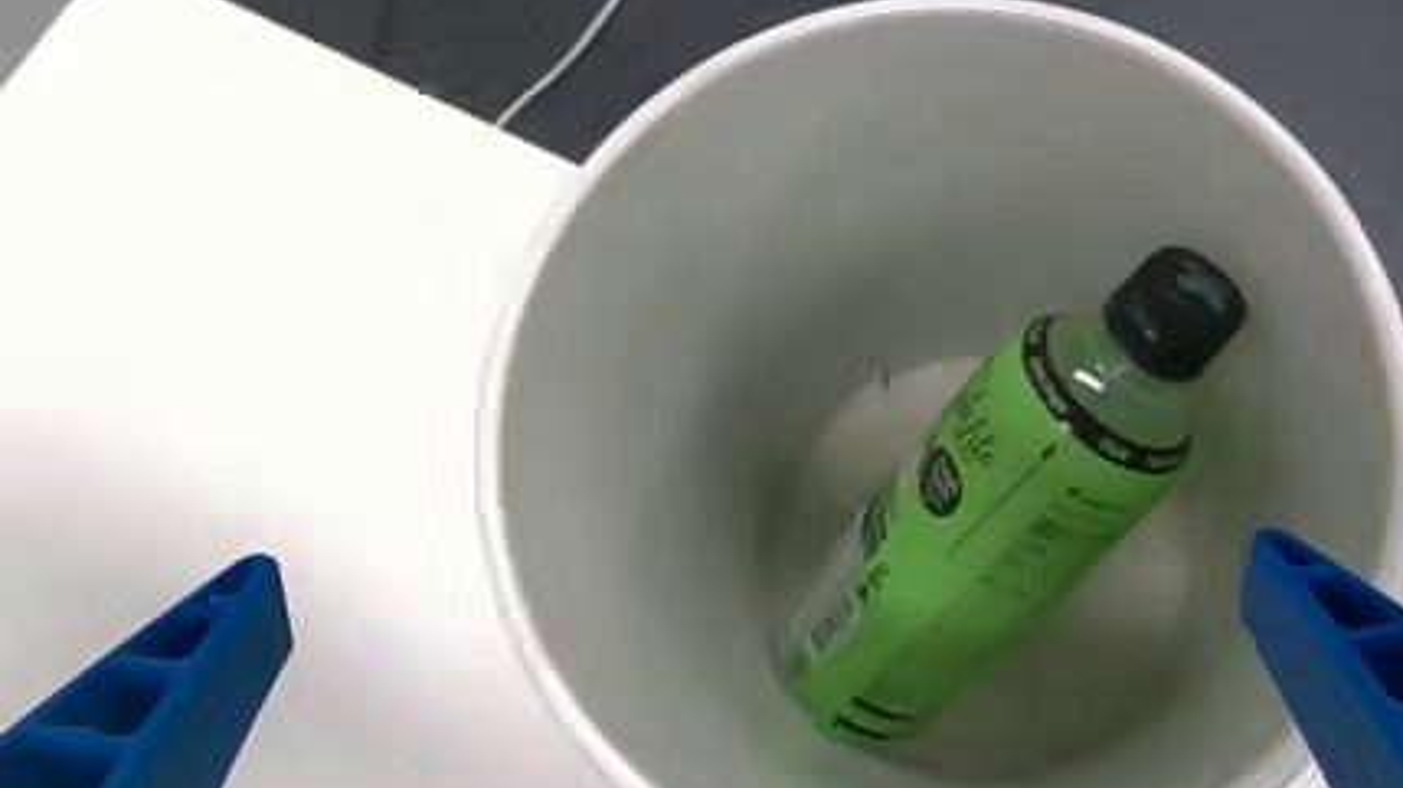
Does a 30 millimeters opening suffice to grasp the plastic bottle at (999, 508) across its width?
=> No.
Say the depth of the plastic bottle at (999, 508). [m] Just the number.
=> 0.362
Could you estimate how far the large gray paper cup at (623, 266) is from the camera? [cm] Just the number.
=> 34.8
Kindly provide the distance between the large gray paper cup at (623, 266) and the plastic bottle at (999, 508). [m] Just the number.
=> 0.125
